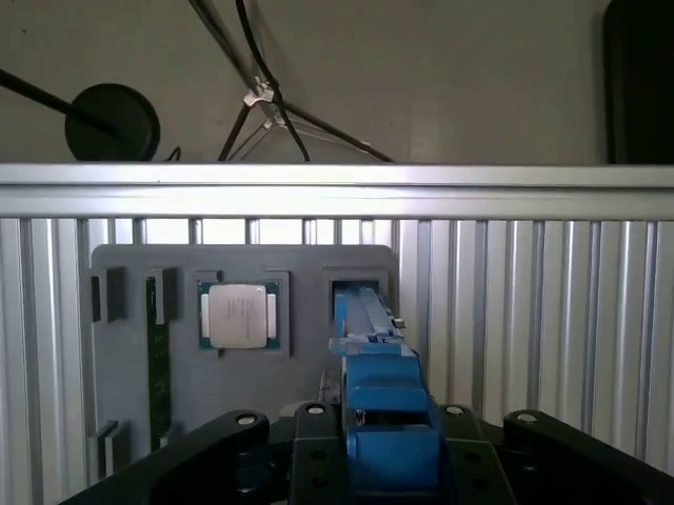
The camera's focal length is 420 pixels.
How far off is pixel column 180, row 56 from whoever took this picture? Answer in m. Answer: Approximately 1.112m.
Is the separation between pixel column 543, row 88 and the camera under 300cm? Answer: Yes.
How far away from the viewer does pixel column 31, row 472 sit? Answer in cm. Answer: Approximately 29.4cm.
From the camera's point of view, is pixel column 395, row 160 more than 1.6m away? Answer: No.
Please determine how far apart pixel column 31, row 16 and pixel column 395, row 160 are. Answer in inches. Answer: Approximately 41.5in.
